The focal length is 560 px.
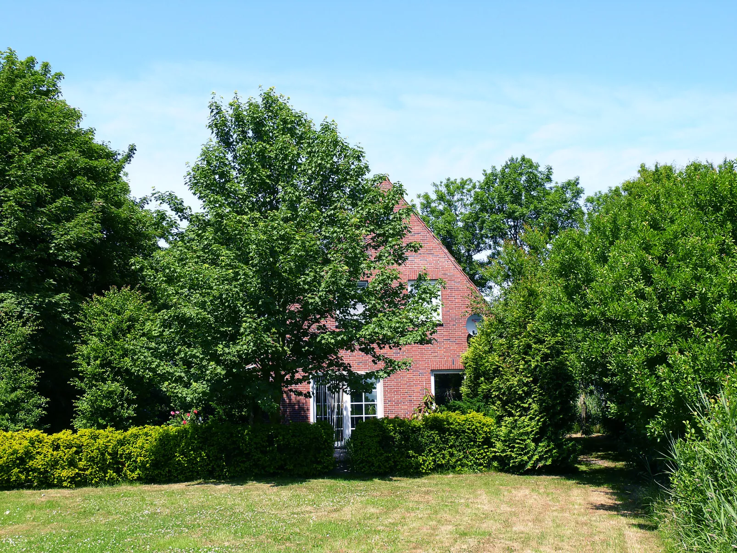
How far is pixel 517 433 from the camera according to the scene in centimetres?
1435

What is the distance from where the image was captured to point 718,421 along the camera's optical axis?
7223 millimetres

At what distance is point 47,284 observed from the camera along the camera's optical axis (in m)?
19.2

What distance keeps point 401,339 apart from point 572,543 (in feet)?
20.9

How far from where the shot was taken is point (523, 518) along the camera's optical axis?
977cm

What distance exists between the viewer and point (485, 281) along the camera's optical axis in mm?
32500

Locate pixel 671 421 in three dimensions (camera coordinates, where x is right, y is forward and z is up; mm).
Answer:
(4713, 8773, -2258)

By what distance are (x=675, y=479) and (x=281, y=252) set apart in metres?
8.77

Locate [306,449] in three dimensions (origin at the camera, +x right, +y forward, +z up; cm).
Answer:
(-162, 1471, -451)

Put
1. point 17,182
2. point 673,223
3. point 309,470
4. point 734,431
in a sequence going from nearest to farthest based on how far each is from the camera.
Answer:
point 734,431, point 673,223, point 309,470, point 17,182

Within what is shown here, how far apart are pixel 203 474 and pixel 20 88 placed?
1608 centimetres

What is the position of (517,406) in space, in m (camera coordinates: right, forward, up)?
(3.84, 14.47, -3.35)

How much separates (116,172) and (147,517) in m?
17.6

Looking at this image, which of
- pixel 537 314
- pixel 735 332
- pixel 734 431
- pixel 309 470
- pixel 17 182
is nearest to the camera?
pixel 734 431

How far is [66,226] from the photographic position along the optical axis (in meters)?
19.3

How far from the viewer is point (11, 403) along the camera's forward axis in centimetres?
1522

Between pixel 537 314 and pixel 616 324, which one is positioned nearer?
pixel 616 324

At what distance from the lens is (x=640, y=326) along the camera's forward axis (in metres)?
9.68

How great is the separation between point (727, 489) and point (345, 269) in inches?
329

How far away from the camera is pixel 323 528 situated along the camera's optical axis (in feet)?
29.9

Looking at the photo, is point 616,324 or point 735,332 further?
point 616,324

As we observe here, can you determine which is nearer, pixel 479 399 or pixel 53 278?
pixel 479 399

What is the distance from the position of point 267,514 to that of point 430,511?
2.97 metres
